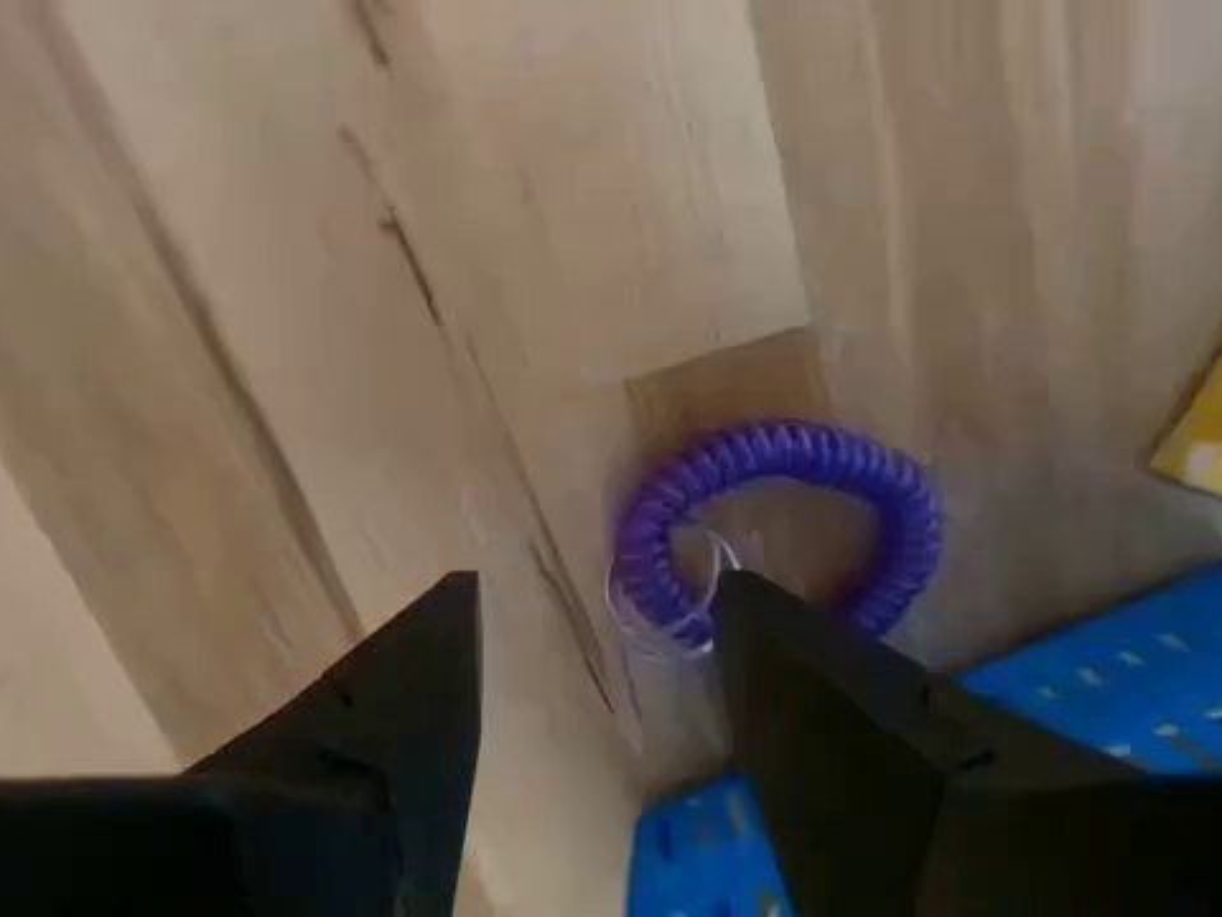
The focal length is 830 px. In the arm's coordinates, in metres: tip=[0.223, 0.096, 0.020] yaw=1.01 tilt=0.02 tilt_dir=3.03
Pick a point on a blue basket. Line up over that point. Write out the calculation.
Blue basket: pixel (1185, 683)
Going straight down, the gripper lands at: (601, 502)
Offset right in the picture ≈ 0.092 m
Offset up in the picture ≈ -0.022 m
Picture right, in the arm's axes = (cos(yaw), sin(yaw)) = (cos(1.01), sin(1.01)) = (0.532, 0.847)
Picture up, in the arm's axes = (-sin(yaw), cos(yaw)) = (-0.847, 0.532)
Move = offset right × picture right + offset up × picture up = 0.092 × (0.532, 0.847) + (-0.022) × (-0.847, 0.532) = (0.068, 0.066) m
Target = tip + move = (0.223, 0.096) + (0.068, 0.066) = (0.291, 0.162) m
Distance to move = √(0.068² + 0.066²) = 0.095 m
Lined up before moving (within 0.02 m)? 0.095 ≥ 0.02, so no
